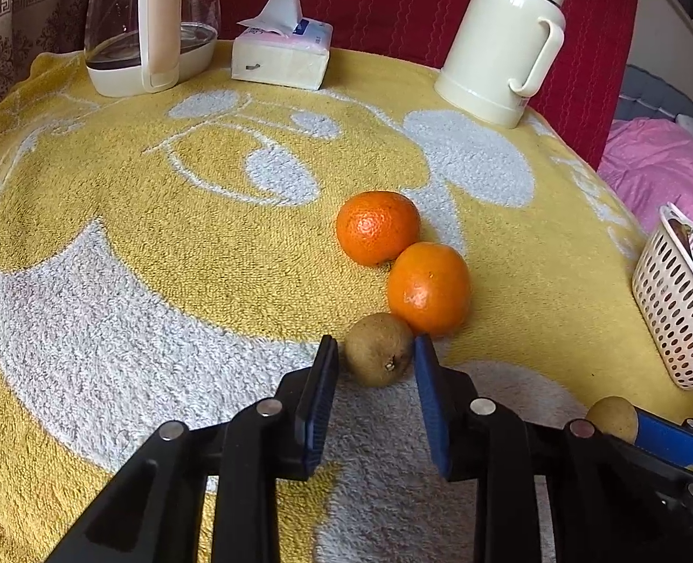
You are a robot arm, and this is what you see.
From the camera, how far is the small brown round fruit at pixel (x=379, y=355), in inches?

4.5 inches

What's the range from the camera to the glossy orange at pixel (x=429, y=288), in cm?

12.6 centimeters

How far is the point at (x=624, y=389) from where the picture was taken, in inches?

5.7 inches

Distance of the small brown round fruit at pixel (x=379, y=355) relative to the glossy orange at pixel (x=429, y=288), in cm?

3.3 centimeters

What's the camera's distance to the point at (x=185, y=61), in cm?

23.2 centimeters

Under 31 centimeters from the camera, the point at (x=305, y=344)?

yes

